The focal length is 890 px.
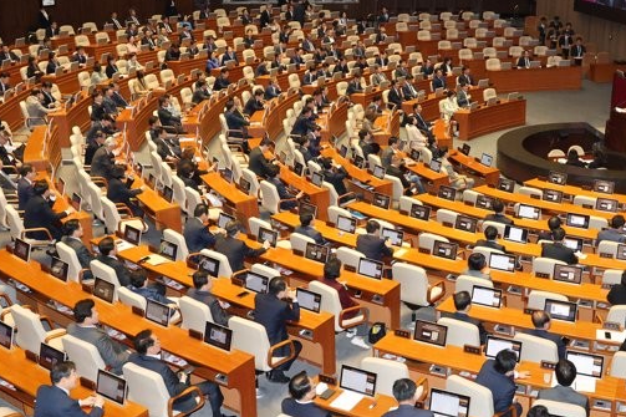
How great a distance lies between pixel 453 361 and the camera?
29.1 ft

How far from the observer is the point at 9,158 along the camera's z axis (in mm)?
15872

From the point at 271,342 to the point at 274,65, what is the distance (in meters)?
17.1

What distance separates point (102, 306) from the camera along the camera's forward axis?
10.2m

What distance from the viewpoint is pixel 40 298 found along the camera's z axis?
1108 cm

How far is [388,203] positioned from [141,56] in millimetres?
13605

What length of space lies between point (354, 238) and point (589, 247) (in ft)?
11.9

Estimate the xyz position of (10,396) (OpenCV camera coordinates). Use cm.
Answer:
(-300, 188, 908)

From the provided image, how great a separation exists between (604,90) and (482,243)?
17.6m

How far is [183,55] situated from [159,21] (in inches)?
189

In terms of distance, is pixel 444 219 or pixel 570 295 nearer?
pixel 570 295

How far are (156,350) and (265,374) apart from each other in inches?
59.8

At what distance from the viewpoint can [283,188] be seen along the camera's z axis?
607 inches

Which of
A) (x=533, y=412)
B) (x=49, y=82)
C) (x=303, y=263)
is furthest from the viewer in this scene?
(x=49, y=82)

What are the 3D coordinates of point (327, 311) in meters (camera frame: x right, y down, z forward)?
(0.18, 1.20, 10.30)

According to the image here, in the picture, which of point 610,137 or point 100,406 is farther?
point 610,137

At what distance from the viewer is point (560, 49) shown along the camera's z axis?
29.9 metres

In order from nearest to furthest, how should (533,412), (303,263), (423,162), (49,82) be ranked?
(533,412) → (303,263) → (423,162) → (49,82)

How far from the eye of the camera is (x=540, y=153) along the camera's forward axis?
2121cm

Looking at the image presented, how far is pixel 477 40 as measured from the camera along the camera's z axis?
3166 cm

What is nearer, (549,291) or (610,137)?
(549,291)

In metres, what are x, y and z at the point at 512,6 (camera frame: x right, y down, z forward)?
(8.28, -8.36, 36.70)

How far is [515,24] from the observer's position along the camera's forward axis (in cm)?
3487
